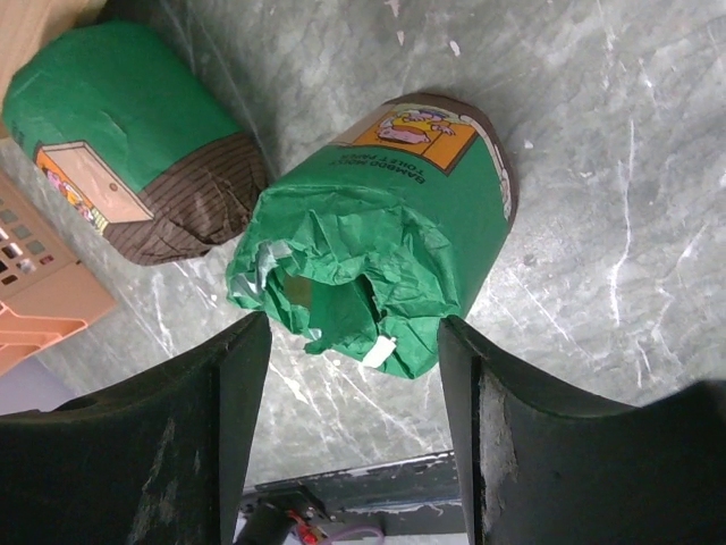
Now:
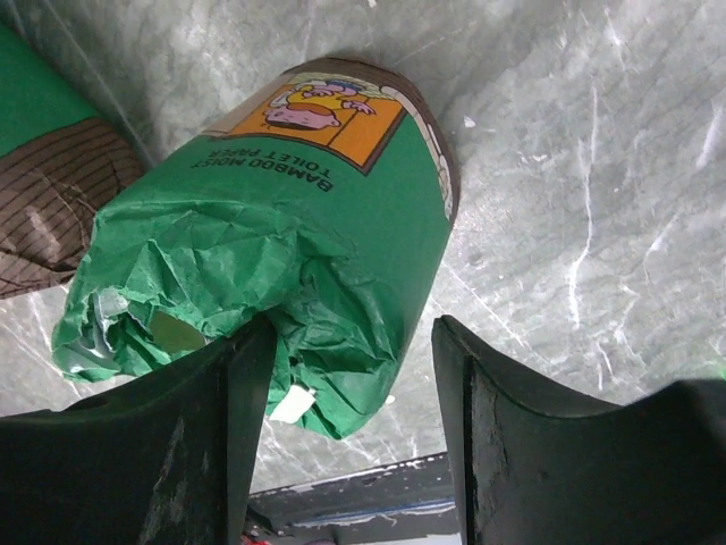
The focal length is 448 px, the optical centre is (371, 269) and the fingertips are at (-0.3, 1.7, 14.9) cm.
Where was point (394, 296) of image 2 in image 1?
[461, 261]
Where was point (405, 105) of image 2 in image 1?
[477, 129]
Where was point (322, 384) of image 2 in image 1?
[402, 331]
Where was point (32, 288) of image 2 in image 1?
[181, 257]
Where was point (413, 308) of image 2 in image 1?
[474, 277]
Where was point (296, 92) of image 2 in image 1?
[398, 117]
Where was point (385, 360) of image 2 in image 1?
[452, 306]
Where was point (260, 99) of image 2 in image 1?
[371, 121]
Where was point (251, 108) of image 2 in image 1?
[364, 128]
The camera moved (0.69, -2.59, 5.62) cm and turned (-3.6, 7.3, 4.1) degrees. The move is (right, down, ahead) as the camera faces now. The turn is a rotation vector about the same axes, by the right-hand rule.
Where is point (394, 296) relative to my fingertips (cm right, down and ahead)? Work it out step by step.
In image 1: (461, 261)
Lens distortion: small
Corrected for the turn = (461, 261) rotated by (3.6, -7.3, -4.1) degrees = (401, 229)
Disparity in y = 229 - 296 = -67 px
Pixels from centre = 229 - 269 = -40 px
Depth = (focal length * move down - pixels from centre * move ahead) / disparity = (448 * (-2.59) - (-40) * 5.62) / (-67) = (-1160.32 - (-224.8)) / (-67) = -935.52 / (-67) = 14.0 cm
Right of the camera = (x - centre x) * depth / focal length = (394 - 371) * 14.0 / 448 = 0.7 cm
Down from the camera = (y - centre y) * depth / focal length = (296 - 269) * 14.0 / 448 = 0.8 cm
From the fingertips = (right, down, depth) - fingertips = (0.7, 0.8, 14.0) - (-0.3, 1.7, 14.9) = (1.0, -0.9, -0.9) cm
Is that point where the fingertips would close? maybe
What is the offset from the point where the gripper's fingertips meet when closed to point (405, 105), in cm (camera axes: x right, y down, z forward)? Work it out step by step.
In image 1: (477, 129)
Lens distortion: small, but there's too little parallax to triangulate reliably
Estimated depth ~ 17.6 cm
Right of the camera = (x - centre x) * depth / focal length = (405 - 371) * 17.6 / 448 = 1.3 cm
Down from the camera = (y - centre y) * depth / focal length = (105 - 269) * 17.6 / 448 = -6.4 cm
From the fingertips = (right, down, depth) - fingertips = (1.3, -6.4, 17.6) - (-0.3, 1.7, 14.9) = (1.6, -8.1, 2.7) cm
Is that point where the fingertips would close? no
